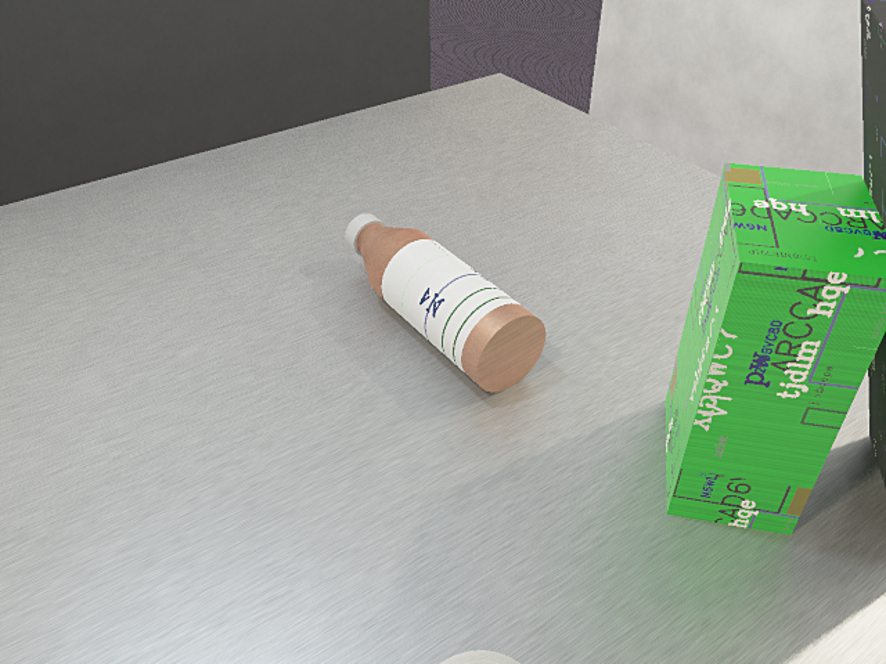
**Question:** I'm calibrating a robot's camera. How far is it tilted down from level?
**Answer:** ~39°

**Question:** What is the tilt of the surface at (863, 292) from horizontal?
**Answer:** ~90°

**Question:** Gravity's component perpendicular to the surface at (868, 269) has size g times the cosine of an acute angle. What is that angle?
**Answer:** ~1°

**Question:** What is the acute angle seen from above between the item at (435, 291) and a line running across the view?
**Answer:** ~54°

